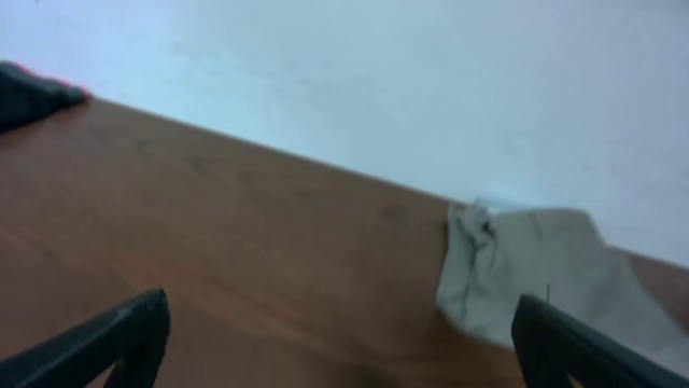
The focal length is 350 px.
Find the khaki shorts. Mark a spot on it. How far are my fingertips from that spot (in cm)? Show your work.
Where the fingertips would meet: pixel (340, 321), depth ≈ 9.5 cm
Khaki shorts: pixel (538, 271), depth ≈ 47.1 cm
Forward = object depth − fingertip depth = 47.1 − 9.5 = 37.6 cm
Right of the fingertips ≈ 26.8 cm
Down from the fingertips ≈ 7.2 cm
Distance = √(forward² + right² + down²) = √(37.6² + 26.8² + 7.2²) = 46.7 cm
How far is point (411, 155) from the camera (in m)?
0.601
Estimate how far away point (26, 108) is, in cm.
59.5
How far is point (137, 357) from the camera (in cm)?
8.3
